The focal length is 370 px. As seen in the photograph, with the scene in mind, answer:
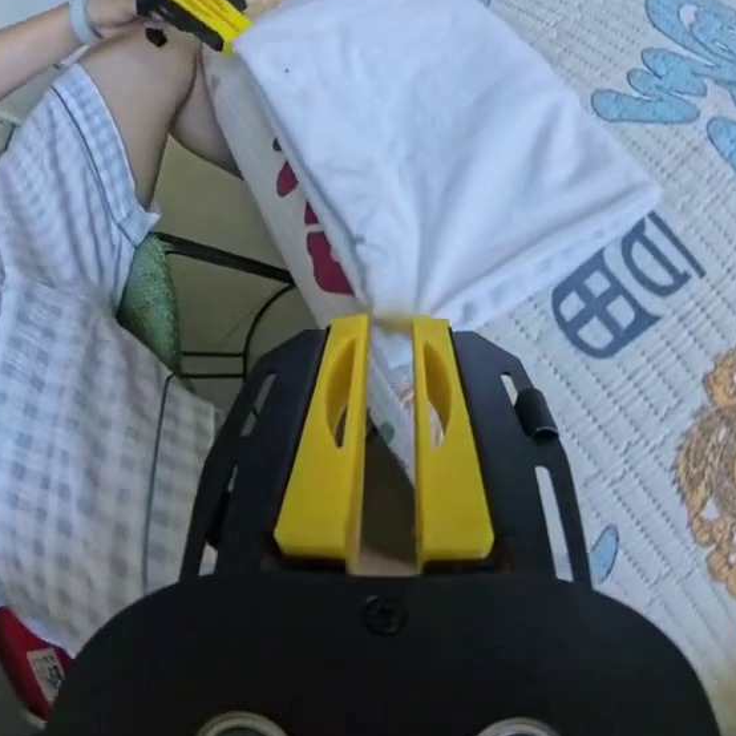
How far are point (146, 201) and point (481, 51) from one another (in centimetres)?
34.3

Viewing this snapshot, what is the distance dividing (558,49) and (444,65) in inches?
2.85

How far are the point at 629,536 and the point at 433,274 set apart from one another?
15.4 centimetres

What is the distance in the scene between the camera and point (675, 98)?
122 mm

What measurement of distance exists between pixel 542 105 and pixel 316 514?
0.205 metres

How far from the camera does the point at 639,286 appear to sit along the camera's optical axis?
14.1cm

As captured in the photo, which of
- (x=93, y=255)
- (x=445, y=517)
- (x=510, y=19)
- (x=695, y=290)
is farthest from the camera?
(x=93, y=255)

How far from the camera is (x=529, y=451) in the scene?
0.244 feet

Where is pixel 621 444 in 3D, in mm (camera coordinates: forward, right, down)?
(144, 114, 37)

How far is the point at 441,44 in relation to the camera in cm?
16.6

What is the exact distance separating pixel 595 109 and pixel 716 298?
11.7cm

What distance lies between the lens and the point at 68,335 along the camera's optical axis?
0.206 meters

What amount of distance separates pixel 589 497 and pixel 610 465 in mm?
18

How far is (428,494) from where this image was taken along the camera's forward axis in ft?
0.227

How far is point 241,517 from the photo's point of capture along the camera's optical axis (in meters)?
0.067

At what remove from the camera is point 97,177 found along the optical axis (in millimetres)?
267

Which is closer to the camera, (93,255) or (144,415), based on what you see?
(144,415)

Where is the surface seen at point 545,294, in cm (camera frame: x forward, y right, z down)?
(16.0, 8.3, -3.4)

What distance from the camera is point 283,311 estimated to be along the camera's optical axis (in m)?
0.820

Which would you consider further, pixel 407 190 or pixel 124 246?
pixel 124 246

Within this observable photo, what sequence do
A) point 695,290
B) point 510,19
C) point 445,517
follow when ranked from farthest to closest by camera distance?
point 510,19 > point 695,290 > point 445,517

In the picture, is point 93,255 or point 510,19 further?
point 93,255

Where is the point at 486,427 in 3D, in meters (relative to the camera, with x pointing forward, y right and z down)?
(0.080, 0.026, 0.013)
